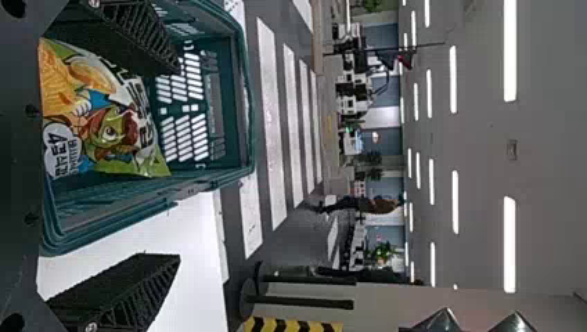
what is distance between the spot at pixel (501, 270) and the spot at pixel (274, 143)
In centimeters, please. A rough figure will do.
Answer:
Around 341 cm.
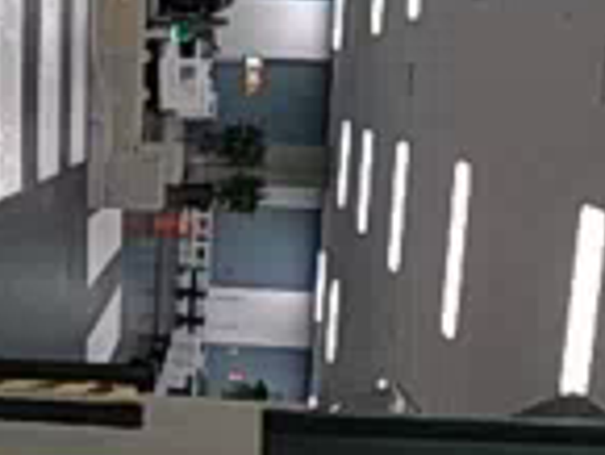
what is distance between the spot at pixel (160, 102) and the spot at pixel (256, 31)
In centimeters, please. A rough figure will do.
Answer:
Around 481 cm.
